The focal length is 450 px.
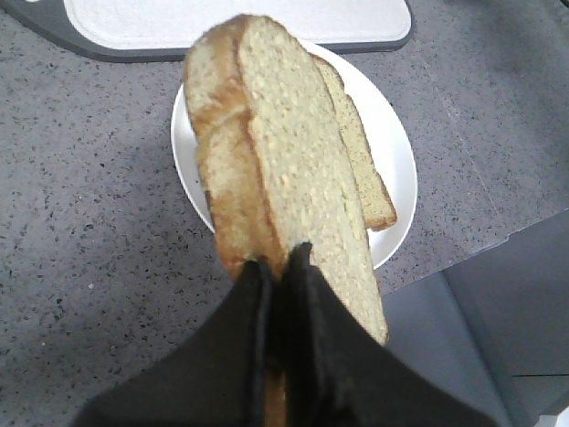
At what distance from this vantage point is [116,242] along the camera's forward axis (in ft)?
0.834

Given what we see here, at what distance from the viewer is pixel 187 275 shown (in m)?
0.265

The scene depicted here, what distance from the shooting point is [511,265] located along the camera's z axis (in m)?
1.182

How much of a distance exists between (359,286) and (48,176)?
0.603 ft

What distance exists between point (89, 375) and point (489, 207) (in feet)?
1.084

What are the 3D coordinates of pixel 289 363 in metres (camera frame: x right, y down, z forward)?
(0.001, 0.035, 0.108)

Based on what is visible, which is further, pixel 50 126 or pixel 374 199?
pixel 374 199

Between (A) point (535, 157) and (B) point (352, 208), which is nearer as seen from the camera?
(B) point (352, 208)

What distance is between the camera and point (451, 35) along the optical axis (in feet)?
1.493

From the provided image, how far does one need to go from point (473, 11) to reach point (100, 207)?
44.7 cm

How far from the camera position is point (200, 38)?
0.132 m

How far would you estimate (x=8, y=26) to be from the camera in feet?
0.880

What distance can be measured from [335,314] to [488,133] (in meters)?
0.391

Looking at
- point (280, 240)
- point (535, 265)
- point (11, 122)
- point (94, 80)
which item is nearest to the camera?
point (280, 240)

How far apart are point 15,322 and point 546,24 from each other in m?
0.627

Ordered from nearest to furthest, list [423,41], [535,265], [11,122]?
[11,122] < [423,41] < [535,265]

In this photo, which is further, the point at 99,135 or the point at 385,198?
the point at 385,198

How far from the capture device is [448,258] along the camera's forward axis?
352 millimetres

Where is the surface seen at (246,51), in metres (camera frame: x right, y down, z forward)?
(-0.011, -0.047, 0.128)

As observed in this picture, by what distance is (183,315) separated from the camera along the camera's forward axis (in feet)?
0.841

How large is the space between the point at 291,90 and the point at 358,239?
6.7 cm

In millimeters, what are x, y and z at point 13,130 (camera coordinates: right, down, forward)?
(-151, -46, 251)

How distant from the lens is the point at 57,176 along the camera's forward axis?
253 mm
